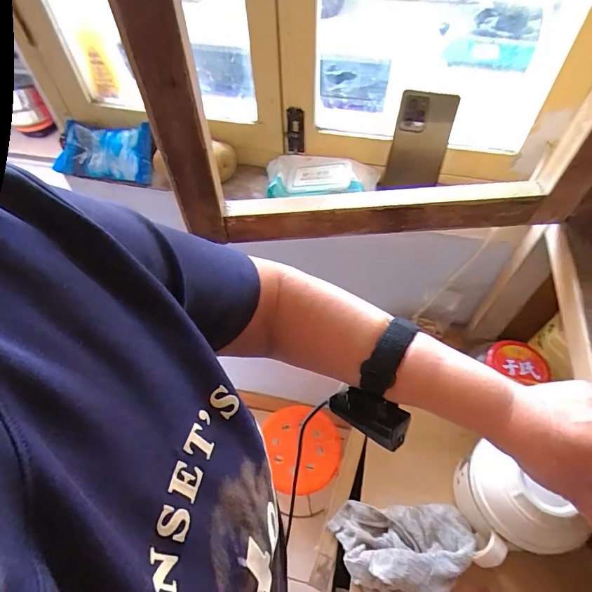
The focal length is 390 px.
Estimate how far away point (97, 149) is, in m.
0.636
